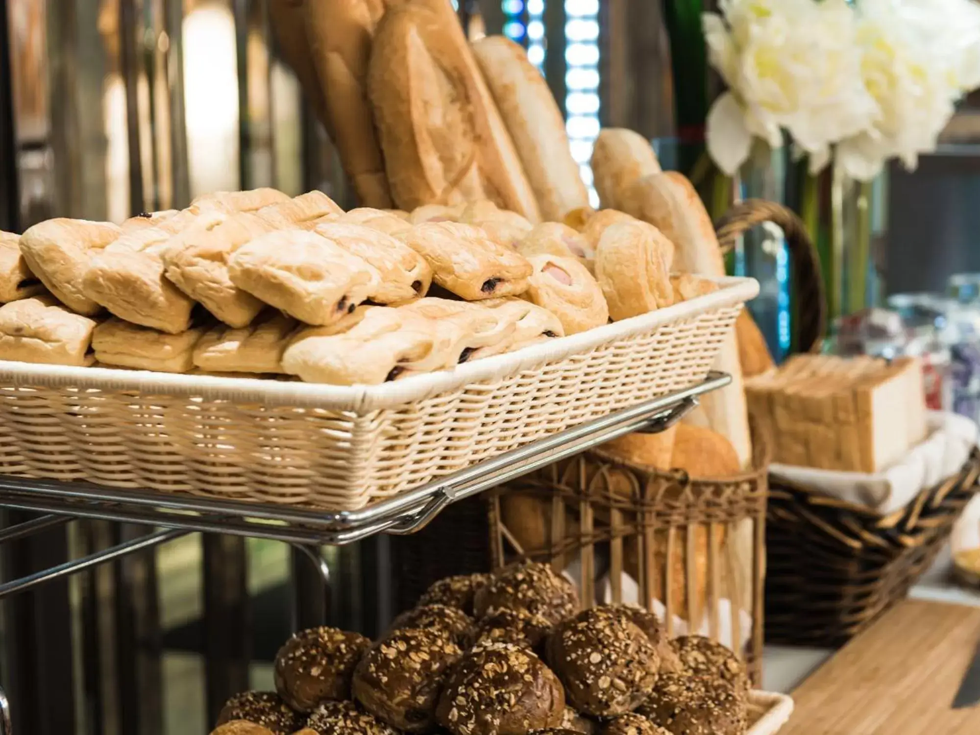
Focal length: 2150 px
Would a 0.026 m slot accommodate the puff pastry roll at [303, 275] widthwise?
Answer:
No
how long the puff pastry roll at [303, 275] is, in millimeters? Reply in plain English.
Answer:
The span of the puff pastry roll at [303, 275] along its longest direction is 99 mm.
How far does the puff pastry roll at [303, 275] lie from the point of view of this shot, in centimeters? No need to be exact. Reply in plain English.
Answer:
The depth of the puff pastry roll at [303, 275] is 142 cm.
